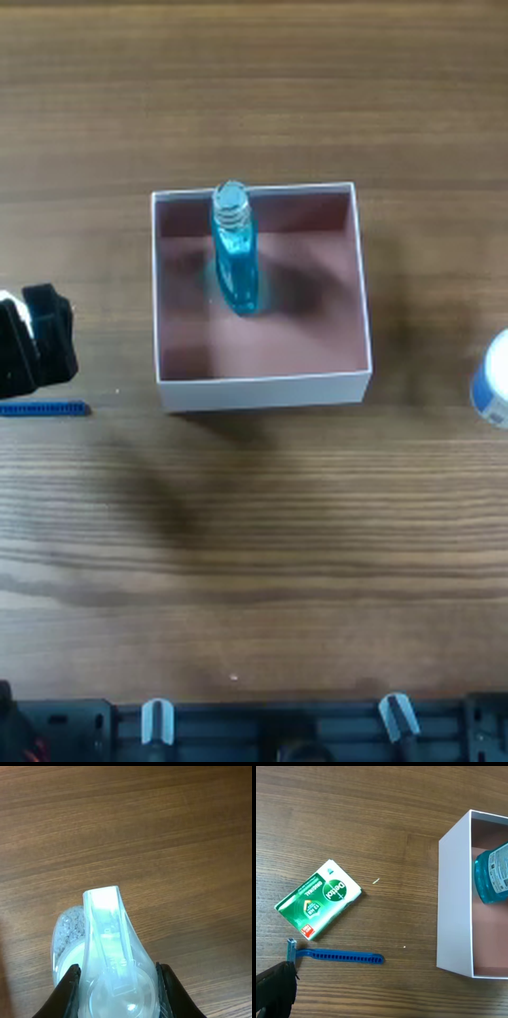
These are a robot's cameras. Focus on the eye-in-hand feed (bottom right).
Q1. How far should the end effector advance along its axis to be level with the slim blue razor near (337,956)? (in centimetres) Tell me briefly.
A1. 14.7 centimeters from the fingertips.

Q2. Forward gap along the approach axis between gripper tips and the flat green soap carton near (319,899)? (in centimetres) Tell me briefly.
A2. Looks like 16.5 centimeters.

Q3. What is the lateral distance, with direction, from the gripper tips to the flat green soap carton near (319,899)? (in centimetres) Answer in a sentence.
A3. It comes to 10.1 centimeters left.

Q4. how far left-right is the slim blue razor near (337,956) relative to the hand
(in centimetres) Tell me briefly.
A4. Should be 8.4 centimeters left.

